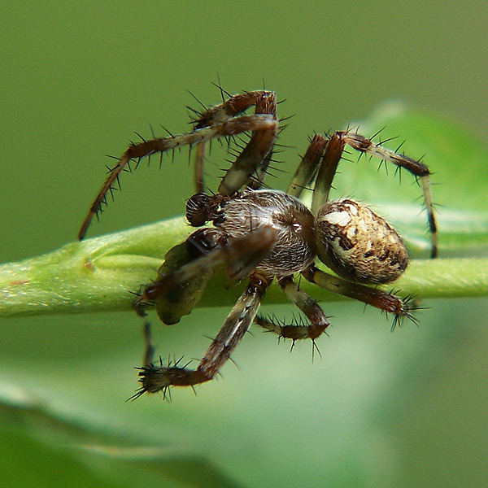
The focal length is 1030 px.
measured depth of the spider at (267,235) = 0.03m
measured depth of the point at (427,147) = 0.03m
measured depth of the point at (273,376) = 0.03m
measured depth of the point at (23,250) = 0.04m
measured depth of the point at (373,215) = 0.03m
